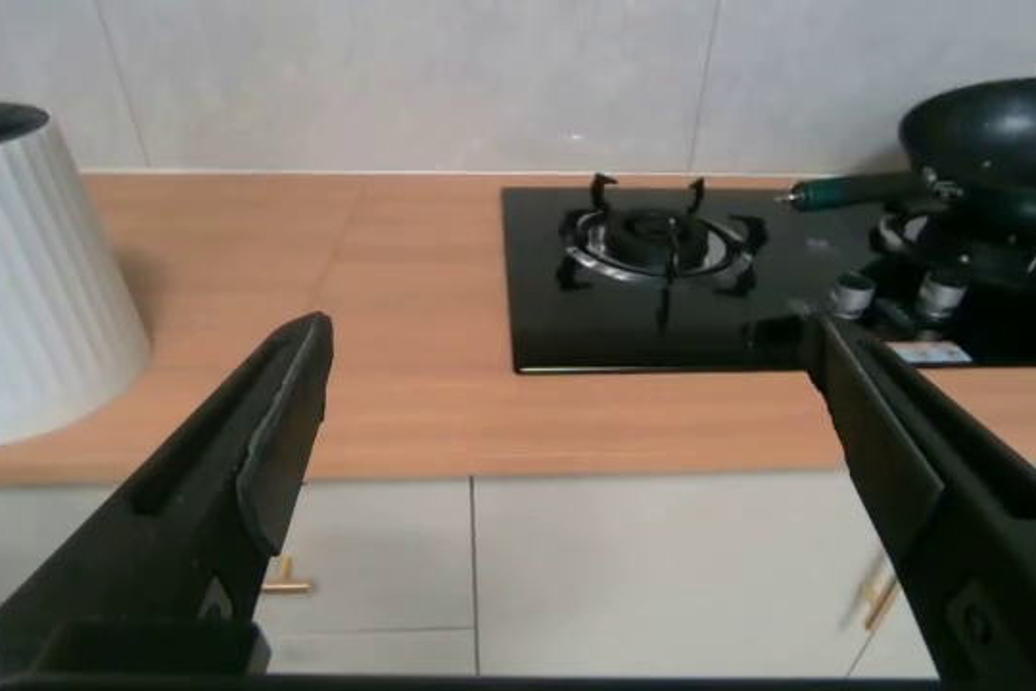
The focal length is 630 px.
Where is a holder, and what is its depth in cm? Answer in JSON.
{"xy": [10, 269], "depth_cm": 39.9}
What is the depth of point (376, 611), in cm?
61.9
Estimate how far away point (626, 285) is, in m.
0.642
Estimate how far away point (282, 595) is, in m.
0.581
